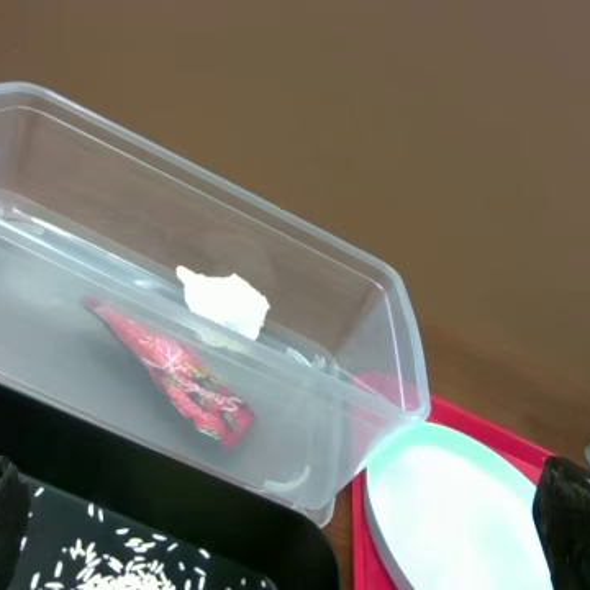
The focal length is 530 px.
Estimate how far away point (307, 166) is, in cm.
58.4
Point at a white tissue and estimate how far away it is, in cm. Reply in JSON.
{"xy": [223, 300], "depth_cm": 37.7}
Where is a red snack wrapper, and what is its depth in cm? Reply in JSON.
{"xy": [205, 402], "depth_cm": 28.0}
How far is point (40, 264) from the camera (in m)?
0.24
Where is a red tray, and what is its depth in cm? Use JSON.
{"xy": [512, 441], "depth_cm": 47.8}
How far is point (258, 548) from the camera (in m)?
0.27
